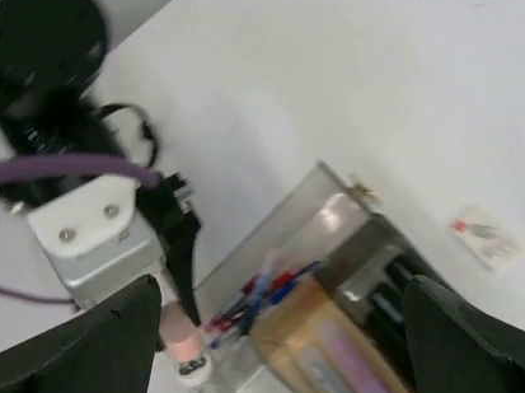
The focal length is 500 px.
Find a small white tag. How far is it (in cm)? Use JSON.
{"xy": [483, 238], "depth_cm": 43.7}
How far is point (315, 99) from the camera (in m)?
0.578
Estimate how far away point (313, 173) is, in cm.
48.3
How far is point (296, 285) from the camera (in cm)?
50.3
